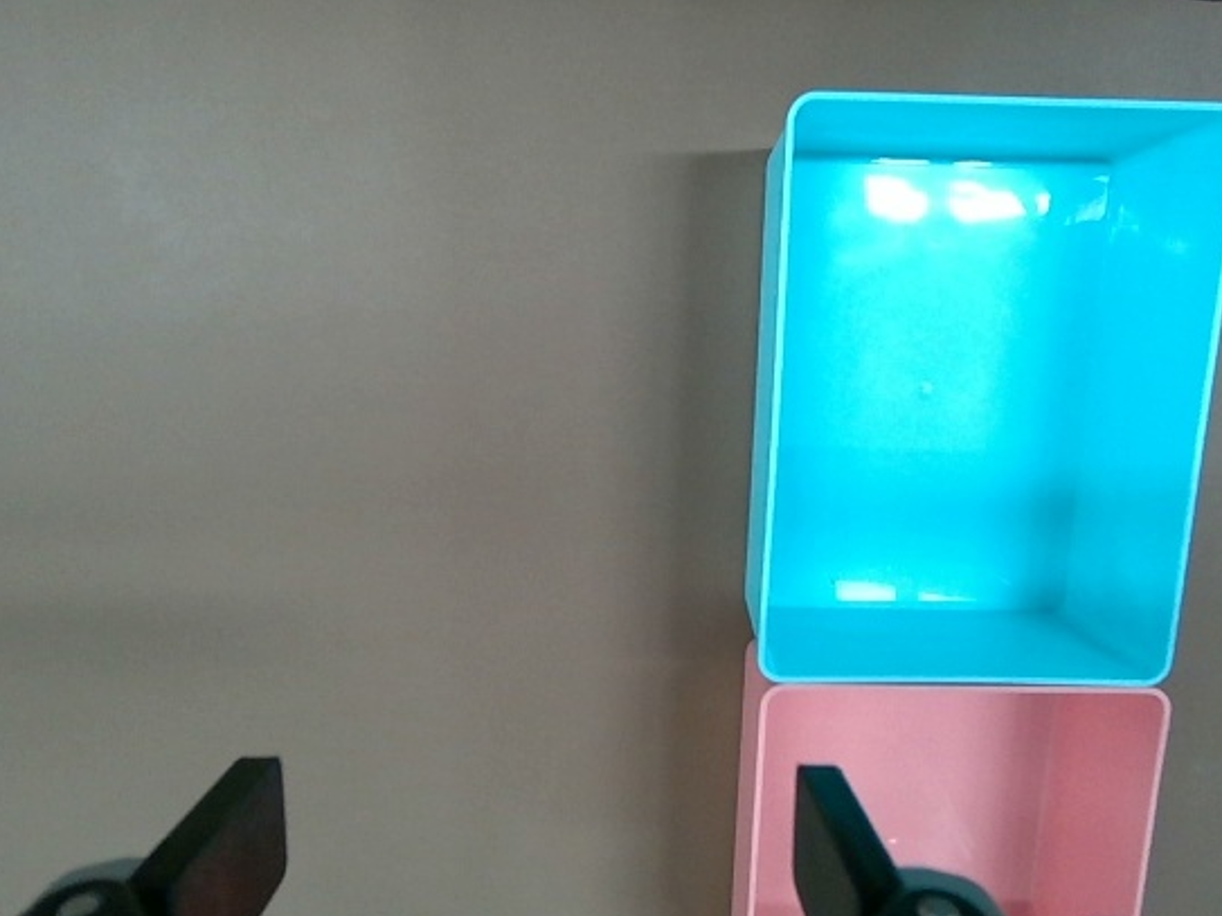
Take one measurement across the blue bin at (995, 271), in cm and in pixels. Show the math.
True size ≈ 31.8 cm
Edges: (980, 679), (1009, 99)
Size in pixels = √((1009 - 980)² + (679 - 99)²) = 581 px
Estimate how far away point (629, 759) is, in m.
0.612
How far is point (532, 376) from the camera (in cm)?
56.5
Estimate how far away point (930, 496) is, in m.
0.583
